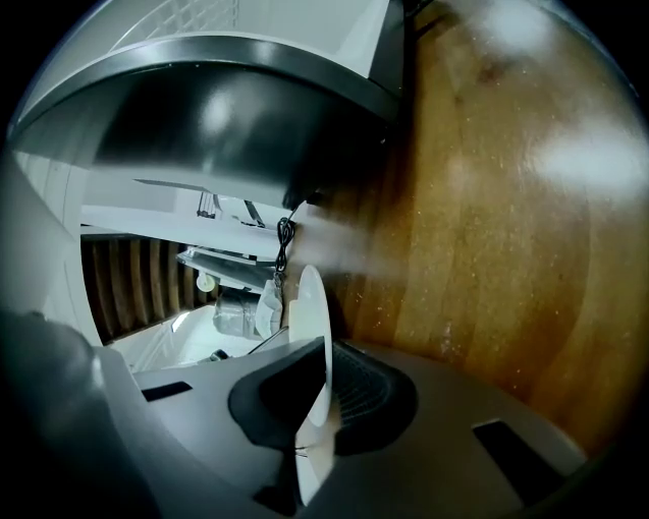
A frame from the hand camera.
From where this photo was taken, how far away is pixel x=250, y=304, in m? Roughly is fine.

2.33 m.

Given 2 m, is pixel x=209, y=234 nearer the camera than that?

Yes.

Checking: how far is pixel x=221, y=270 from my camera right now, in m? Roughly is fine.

1.09 m.

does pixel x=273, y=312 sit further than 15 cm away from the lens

Yes.

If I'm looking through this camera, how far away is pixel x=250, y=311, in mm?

2248 mm.

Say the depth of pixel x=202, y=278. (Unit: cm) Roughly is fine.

106 cm.

